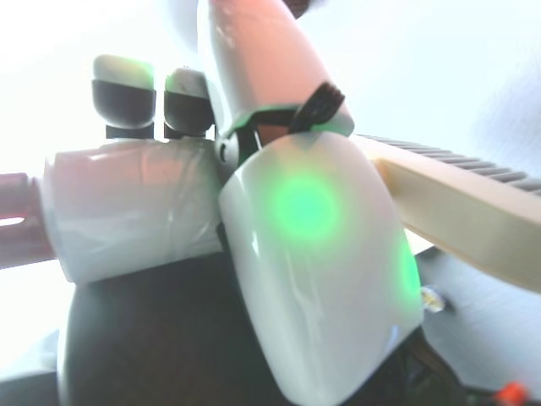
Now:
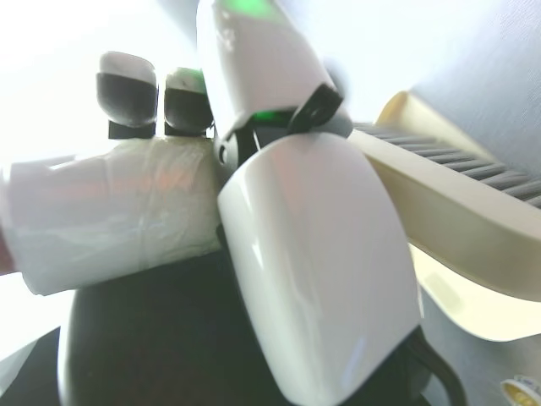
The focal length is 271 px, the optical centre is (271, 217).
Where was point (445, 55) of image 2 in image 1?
[372, 113]
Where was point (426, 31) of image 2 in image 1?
[363, 99]
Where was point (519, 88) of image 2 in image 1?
[403, 136]
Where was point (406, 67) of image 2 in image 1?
[355, 112]
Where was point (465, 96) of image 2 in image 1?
[382, 134]
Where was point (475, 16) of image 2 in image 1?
[383, 100]
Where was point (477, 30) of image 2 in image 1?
[384, 106]
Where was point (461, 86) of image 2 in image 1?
[381, 129]
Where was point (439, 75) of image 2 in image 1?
[370, 121]
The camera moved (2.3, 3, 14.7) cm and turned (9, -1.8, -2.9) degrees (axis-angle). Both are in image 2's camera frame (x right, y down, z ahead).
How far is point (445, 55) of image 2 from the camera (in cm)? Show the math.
Match in image 1: (372, 113)
Lens distortion: too large to triangulate
Estimated depth ≈ 14.1 cm
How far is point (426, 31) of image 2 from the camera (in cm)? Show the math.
Match in image 1: (363, 99)
Lens distortion: too large to triangulate
Estimated depth ≈ 14.3 cm
